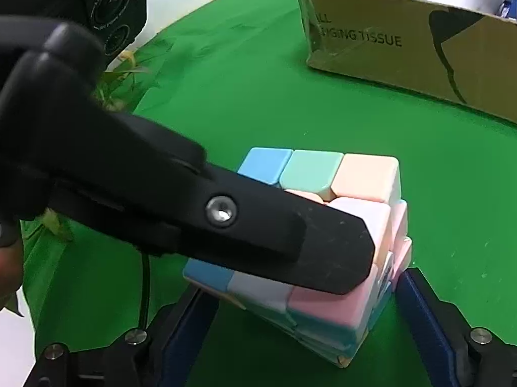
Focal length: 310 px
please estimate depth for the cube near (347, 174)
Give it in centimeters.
About 10.4 centimeters.
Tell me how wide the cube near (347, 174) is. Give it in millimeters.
About 22 millimeters.
